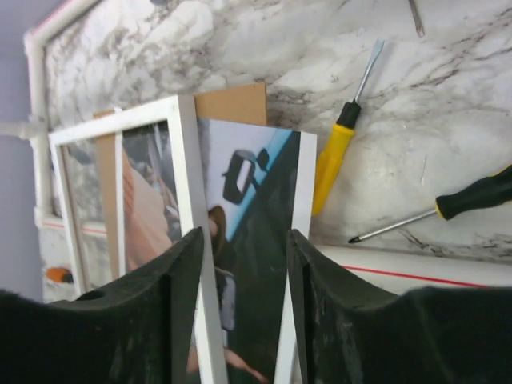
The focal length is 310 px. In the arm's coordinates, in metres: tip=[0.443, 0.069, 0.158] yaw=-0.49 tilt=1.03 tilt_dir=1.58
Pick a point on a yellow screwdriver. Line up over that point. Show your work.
Yellow screwdriver: at (340, 152)
Spot straight below the gripper: (359, 214)
Gap right in the picture ≈ -0.009 m
Gap up in the picture ≈ 0.052 m
Picture right, in the arm's axes = (cos(yaw), sin(yaw)) = (cos(-0.49), sin(-0.49)) = (0.882, -0.471)
Picture up, in the arm's axes = (-sin(yaw), cos(yaw)) = (0.471, 0.882)
Move = gap right × picture right + gap up × picture up = -0.009 × (0.882, -0.471) + 0.052 × (0.471, 0.882) = (0.017, 0.050) m
Target = tip + move = (0.443, 0.069) + (0.017, 0.050) = (0.460, 0.119) m
Length of the move = √(0.017² + 0.050²) = 0.053 m
Already lined up (within 0.02 m)? 0.053 ≥ 0.02, so no
